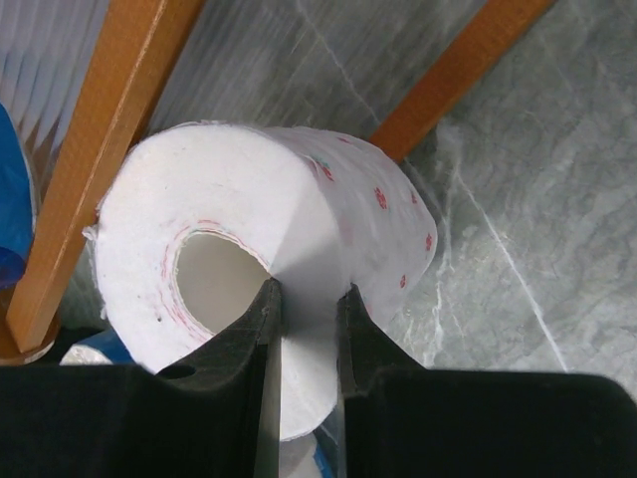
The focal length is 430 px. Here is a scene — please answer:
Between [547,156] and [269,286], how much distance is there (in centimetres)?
16.0

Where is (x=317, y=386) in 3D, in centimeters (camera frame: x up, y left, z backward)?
(-4.9, 0.0, -14.2)

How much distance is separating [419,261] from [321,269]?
7.7 cm

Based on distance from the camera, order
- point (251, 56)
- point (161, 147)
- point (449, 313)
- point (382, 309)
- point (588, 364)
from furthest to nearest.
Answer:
point (251, 56) → point (449, 313) → point (588, 364) → point (382, 309) → point (161, 147)

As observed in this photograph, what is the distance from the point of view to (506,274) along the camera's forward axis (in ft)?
0.771

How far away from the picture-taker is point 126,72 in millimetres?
124

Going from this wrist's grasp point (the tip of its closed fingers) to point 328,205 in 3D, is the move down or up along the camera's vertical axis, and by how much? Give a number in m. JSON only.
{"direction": "up", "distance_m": 0.028}

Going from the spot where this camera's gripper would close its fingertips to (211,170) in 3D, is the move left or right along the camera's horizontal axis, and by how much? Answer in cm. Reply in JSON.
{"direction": "left", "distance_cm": 3.3}

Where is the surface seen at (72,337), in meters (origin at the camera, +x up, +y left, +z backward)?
(-0.106, 0.267, -0.473)

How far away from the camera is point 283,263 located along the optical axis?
0.137m

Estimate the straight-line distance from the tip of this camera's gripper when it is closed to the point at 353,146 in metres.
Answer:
0.069

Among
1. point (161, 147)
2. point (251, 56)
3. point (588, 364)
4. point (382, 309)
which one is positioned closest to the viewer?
point (161, 147)

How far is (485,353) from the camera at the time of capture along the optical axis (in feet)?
0.830

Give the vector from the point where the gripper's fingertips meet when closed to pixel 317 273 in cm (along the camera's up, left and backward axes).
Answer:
(0.7, -0.1, 1.6)

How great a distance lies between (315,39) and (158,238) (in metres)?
0.171

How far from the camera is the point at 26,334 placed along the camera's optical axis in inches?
8.20

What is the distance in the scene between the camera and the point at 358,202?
14.5 centimetres

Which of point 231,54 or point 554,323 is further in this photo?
point 231,54

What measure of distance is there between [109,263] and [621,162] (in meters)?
0.226

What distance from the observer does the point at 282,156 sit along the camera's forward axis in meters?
0.131

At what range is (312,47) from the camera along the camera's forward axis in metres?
0.265

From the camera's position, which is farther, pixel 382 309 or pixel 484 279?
pixel 484 279

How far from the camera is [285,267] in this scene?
0.449ft

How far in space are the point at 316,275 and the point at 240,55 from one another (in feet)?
0.717

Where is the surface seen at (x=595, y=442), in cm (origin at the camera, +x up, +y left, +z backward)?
(-1.4, -1.9, -2.9)

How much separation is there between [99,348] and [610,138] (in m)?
0.332

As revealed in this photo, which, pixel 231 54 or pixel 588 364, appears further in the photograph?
pixel 231 54
